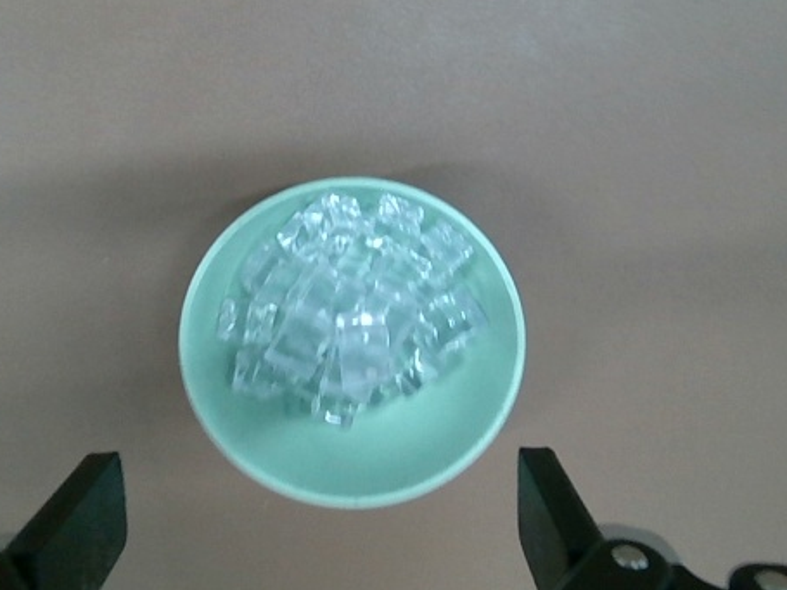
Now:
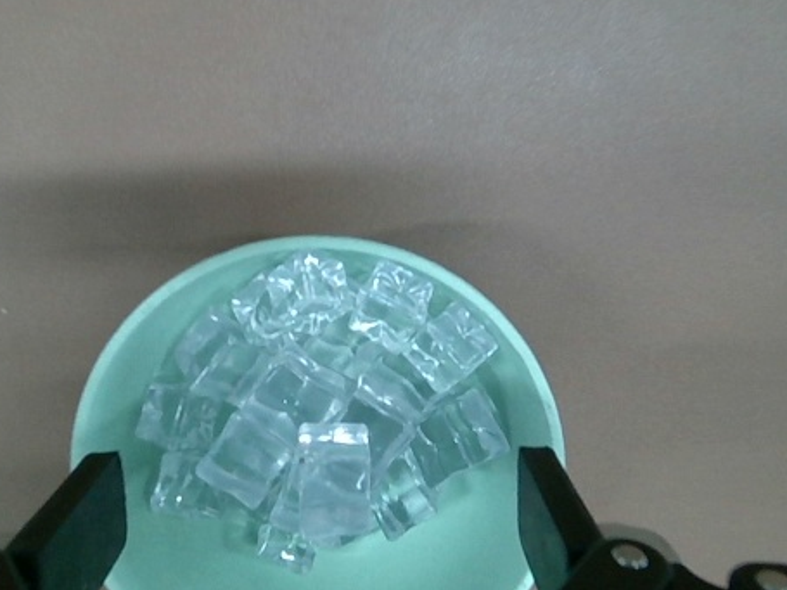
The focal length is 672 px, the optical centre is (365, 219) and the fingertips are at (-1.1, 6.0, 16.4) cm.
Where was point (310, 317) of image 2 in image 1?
[336, 239]
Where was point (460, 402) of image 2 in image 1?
[451, 295]
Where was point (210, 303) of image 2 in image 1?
[261, 238]
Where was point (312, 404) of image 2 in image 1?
[343, 302]
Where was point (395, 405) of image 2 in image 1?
[403, 300]
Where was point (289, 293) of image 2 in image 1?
[320, 223]
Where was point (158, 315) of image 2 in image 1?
[225, 250]
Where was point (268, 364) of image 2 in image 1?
[308, 277]
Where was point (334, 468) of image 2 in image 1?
[363, 343]
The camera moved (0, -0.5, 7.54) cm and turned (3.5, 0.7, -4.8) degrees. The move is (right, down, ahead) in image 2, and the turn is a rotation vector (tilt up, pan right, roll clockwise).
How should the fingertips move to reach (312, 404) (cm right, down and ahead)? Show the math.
In image 1: (343, 302)
Lens distortion: small
Without the rotation = (343, 302) rotated by (-3.5, -0.7, 4.8) degrees = (326, 342)
Shift in y = 342 − 404 = -62 px
Pixels from centre = 342 − 219 = 123 px
Depth = (focal length × move down − pixels from centre × move ahead) / shift = (672 × (-0.5) − 123 × 7.54) / (-62) = (-336 − 927.42) / (-62) = -1263.42 / (-62) = 20.4 cm
Right of the camera = (x − centre x) × depth / focal length = (312 − 365) × 20.4 / 672 = -1.6 cm
Down from the camera = (y − centre y) × depth / focal length = (404 − 219) × 20.4 / 672 = 5.6 cm
From the fingertips = (right, down, depth) − fingertips = (-1.6, 5.6, 20.4) − (-1.1, 6.0, 16.4) = (-0.5, -0.4, 4.0) cm
Between the fingers? no
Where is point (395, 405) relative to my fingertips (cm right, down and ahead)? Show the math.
In image 1: (403, 300)
Lens distortion: small
Without the rotation = (403, 300) rotated by (-3.5, -0.7, 4.8) degrees = (386, 344)
Shift in y = 344 − 405 = -61 px
Pixels from centre = 344 − 219 = 125 px
Depth = (focal length × move down − pixels from centre × move ahead) / shift = (672 × (-0.5) − 125 × 7.54) / (-61) = (-336 − 942.5) / (-61) = -1278.5 / (-61) = 21.0 cm
Right of the camera = (x − centre x) × depth / focal length = (395 − 365) × 21.0 / 672 = 0.9 cm
Down from the camera = (y − centre y) × depth / focal length = (405 − 219) × 21.0 / 672 = 5.8 cm
From the fingertips = (right, down, depth) − fingertips = (0.9, 5.8, 21.0) − (-1.1, 6.0, 16.4) = (2.0, -0.2, 4.6) cm
Between the fingers? no
